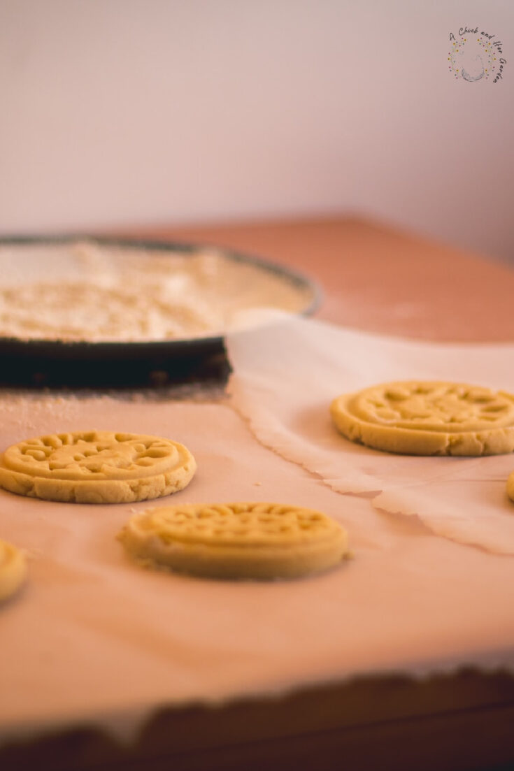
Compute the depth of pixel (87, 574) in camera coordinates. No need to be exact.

~0.40 m

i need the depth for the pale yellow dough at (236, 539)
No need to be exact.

~0.40 m

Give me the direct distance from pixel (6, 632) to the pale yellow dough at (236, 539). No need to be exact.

~0.07 m

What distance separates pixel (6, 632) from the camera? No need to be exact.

~0.37 m

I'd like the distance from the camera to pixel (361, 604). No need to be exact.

~0.39 m

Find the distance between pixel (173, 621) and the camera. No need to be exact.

~0.38 m

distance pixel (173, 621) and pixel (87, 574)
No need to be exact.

~0.04 m

